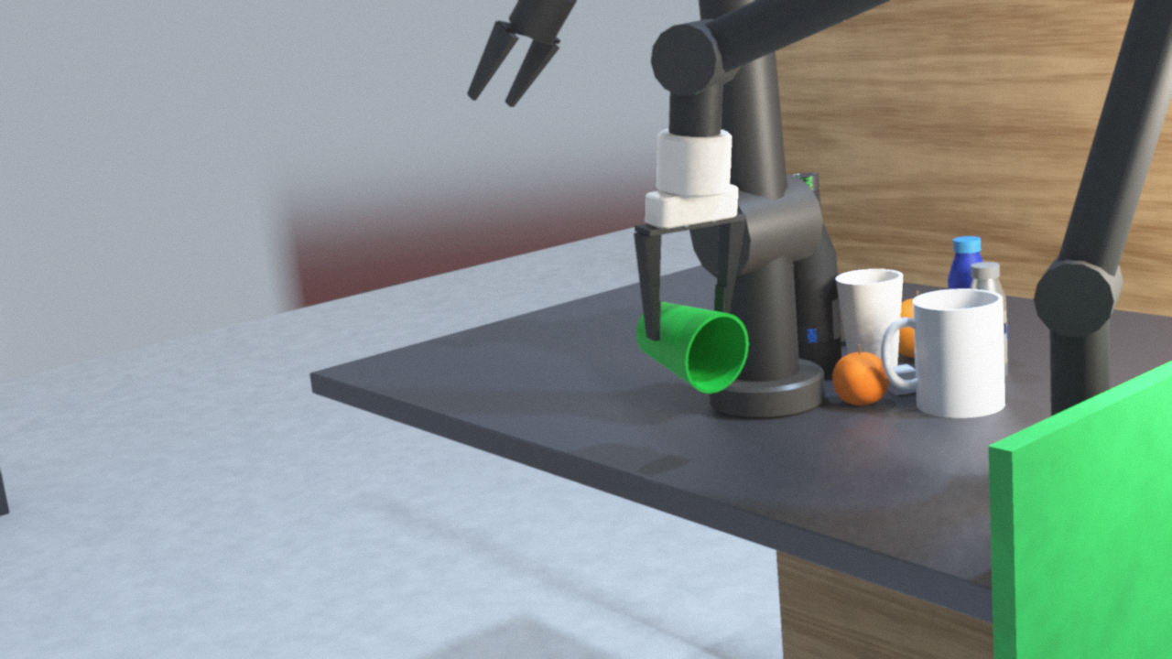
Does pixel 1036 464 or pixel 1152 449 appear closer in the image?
pixel 1036 464

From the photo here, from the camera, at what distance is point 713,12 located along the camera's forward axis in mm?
1426

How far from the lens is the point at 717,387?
134.8cm

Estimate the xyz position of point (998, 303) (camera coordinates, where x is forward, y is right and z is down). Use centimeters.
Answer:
(142.1, 41.9, -2.6)

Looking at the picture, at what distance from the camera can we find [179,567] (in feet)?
11.294

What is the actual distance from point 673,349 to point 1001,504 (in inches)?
15.65

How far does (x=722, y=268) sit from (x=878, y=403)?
267mm

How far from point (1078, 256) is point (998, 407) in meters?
0.317

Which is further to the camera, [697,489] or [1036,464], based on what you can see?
[697,489]

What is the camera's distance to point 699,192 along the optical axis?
1287mm

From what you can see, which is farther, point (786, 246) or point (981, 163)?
point (981, 163)

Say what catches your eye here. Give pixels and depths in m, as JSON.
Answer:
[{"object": "mug", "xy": [954, 352], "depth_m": 1.420}]

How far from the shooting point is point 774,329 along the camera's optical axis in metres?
1.490

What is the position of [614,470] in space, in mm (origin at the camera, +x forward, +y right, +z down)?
(1385, 29, 140)

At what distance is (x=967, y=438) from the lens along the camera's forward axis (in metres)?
1.373

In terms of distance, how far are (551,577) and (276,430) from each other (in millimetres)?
1612

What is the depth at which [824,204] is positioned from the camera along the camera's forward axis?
7.368ft

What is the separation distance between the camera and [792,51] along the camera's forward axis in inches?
87.59
